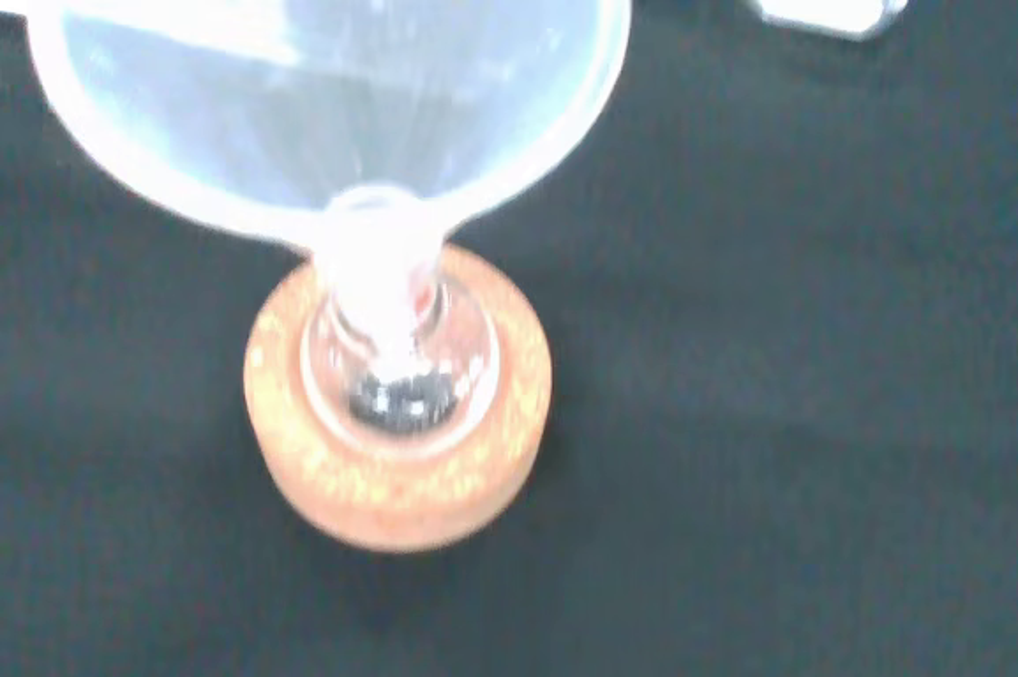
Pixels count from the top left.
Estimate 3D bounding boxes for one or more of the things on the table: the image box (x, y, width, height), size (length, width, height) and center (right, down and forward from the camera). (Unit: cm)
1. cork ring stand: [243, 245, 309, 309]; [7.7, 7.4, 3.1]; [-2.8, 1.9, 29.1] cm

